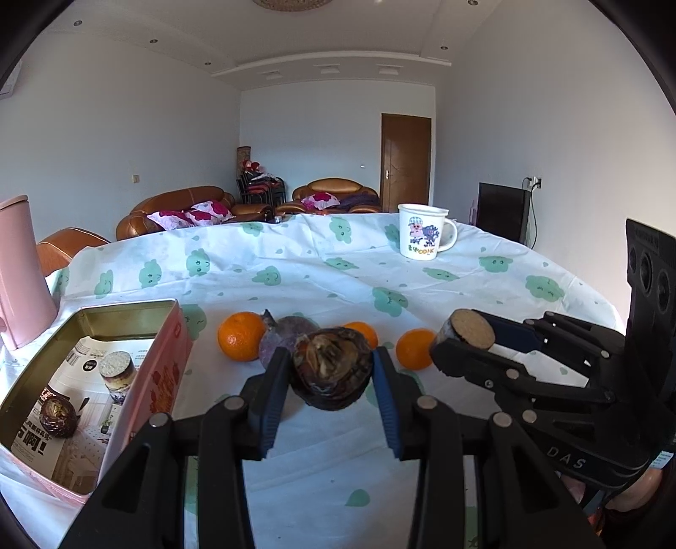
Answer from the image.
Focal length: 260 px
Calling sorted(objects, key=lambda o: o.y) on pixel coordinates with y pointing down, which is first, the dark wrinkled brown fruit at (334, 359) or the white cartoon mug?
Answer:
The white cartoon mug
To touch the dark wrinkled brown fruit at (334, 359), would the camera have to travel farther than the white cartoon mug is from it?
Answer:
No
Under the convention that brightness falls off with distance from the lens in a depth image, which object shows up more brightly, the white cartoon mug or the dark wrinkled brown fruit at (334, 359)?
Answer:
The dark wrinkled brown fruit
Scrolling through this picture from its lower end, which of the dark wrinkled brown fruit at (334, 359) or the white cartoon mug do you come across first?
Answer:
The dark wrinkled brown fruit
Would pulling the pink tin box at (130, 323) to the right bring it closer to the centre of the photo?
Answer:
Yes
